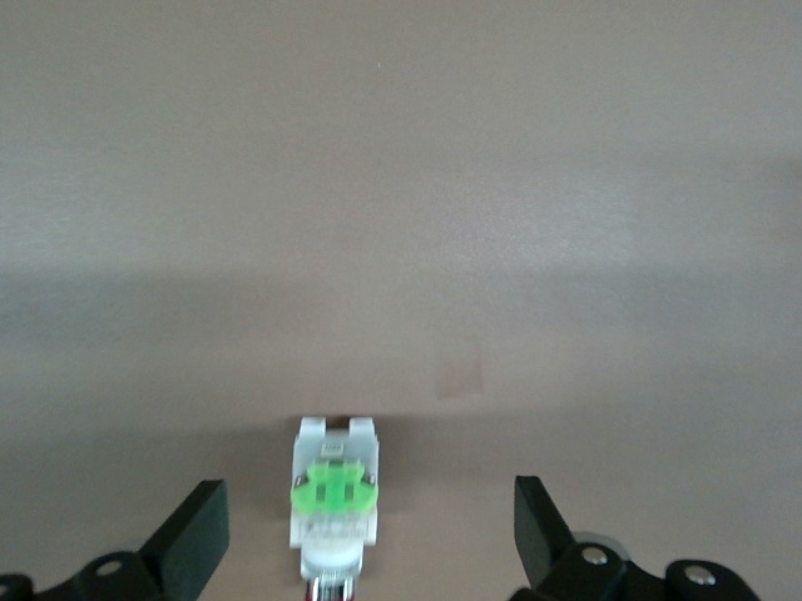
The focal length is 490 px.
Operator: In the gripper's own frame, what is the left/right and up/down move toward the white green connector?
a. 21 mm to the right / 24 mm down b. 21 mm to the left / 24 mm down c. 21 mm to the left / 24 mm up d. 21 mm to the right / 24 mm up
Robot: b
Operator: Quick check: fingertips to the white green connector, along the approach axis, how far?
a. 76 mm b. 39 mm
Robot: b
